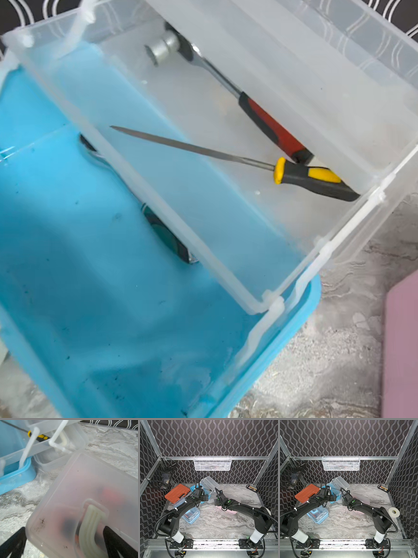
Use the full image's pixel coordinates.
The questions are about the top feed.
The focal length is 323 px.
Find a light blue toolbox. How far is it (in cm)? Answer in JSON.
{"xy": [68, 257], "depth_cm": 25.2}
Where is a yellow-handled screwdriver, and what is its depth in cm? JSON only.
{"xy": [312, 179], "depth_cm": 21.8}
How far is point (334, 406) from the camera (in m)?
0.248
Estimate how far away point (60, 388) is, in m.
0.162
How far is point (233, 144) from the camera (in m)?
0.235
